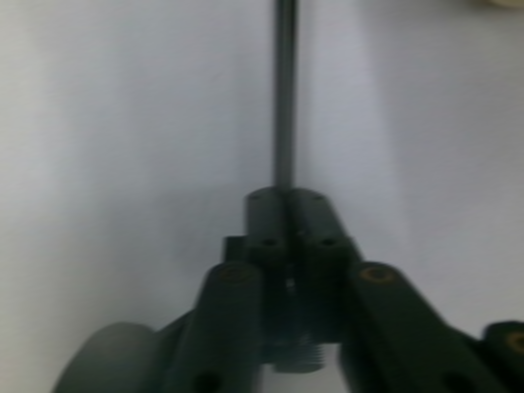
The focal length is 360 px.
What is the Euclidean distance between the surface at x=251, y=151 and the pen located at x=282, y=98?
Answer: 1.8cm
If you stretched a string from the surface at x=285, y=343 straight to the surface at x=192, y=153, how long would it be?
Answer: 6.1cm
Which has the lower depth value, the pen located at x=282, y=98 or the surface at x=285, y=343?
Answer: the surface at x=285, y=343
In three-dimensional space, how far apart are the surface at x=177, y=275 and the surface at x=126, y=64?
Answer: 6.8cm
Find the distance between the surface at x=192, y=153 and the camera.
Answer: 11.0cm
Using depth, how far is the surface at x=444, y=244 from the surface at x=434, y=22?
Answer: 6.7cm
